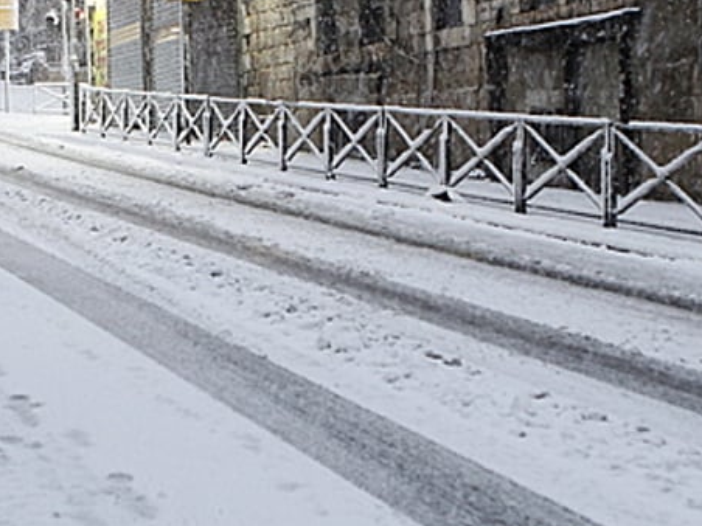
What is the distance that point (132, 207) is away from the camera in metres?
12.3

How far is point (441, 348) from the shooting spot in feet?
21.1

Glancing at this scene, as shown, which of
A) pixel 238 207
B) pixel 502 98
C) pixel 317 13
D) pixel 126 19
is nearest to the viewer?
pixel 238 207

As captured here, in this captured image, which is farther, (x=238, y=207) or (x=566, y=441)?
(x=238, y=207)

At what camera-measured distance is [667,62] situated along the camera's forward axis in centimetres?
1446

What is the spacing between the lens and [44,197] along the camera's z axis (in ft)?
43.1

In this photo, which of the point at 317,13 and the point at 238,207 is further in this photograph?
the point at 317,13

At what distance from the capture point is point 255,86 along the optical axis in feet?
82.0

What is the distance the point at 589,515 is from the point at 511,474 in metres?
0.43

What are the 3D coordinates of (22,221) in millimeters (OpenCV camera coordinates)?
(-2957, -374, 11190)

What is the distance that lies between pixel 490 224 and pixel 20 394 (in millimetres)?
7255

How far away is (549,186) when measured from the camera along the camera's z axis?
46.3 feet

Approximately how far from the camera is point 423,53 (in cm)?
1921

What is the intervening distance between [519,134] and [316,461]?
908 cm

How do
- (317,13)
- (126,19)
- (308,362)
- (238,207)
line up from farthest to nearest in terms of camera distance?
(126,19) → (317,13) → (238,207) → (308,362)

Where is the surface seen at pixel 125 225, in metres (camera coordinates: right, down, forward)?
(-1.95, -0.32, 10.82)

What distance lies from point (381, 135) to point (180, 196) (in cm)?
319

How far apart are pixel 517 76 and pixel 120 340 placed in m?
11.9

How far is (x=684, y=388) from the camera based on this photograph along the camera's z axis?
5832mm

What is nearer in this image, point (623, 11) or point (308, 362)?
point (308, 362)

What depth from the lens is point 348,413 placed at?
519 centimetres

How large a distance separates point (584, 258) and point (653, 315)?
7.45 feet

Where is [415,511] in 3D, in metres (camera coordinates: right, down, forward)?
(0.20, 0.78, 4.11)
